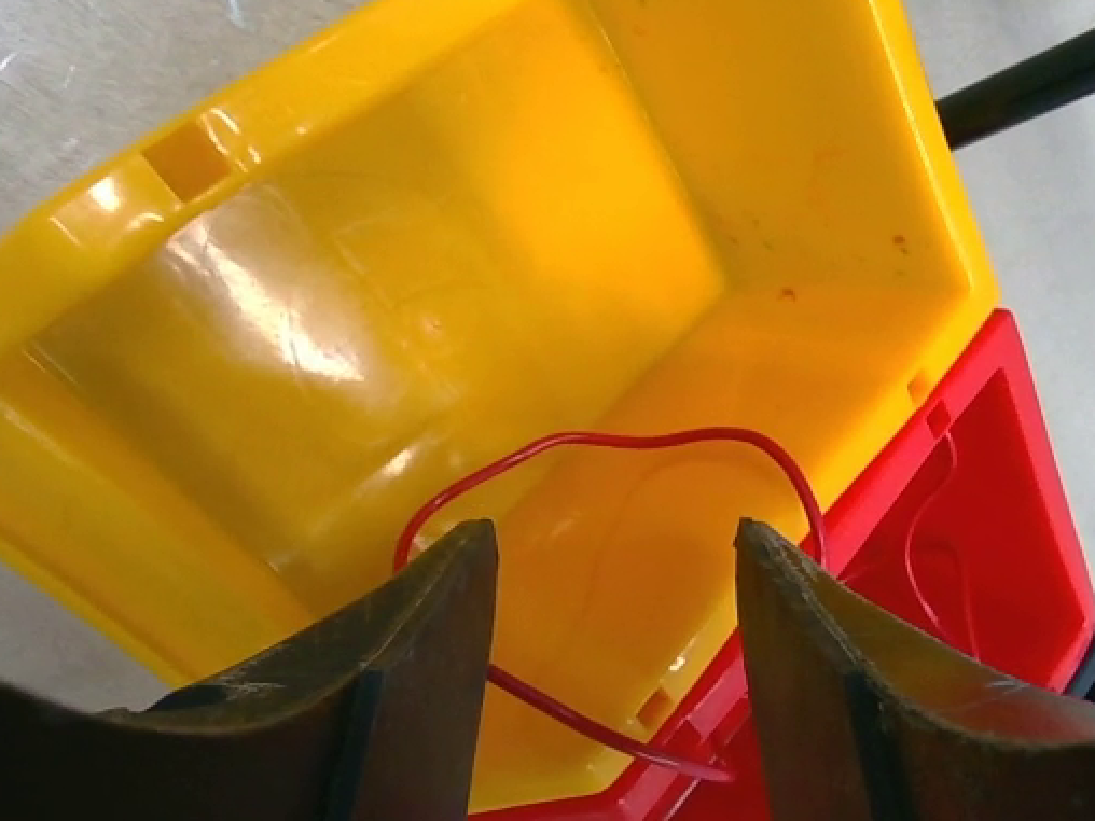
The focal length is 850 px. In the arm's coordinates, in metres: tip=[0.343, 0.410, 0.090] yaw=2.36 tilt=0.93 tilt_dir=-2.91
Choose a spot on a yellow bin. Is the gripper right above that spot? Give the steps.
Yellow bin: at (617, 175)
Spot straight below the gripper: (456, 483)
Gap right in the picture ≈ 0.046 m
Gap up in the picture ≈ 0.076 m
Picture right, in the arm's axes = (cos(yaw), sin(yaw)) = (cos(2.36), sin(2.36)) = (-0.710, 0.704)
Picture up, in the arm's axes = (-sin(yaw), cos(yaw)) = (-0.704, -0.710)
Move = gap right × picture right + gap up × picture up = 0.046 × (-0.710, 0.704) + 0.076 × (-0.704, -0.710) = (-0.086, -0.022) m
Goal = tip + move = (0.343, 0.410) + (-0.086, -0.022) = (0.257, 0.388) m
Length of the move = √((-0.086)² + (-0.022)²) = 0.089 m
Lined up (within 0.02 m)? 0.089 ≥ 0.02, so no
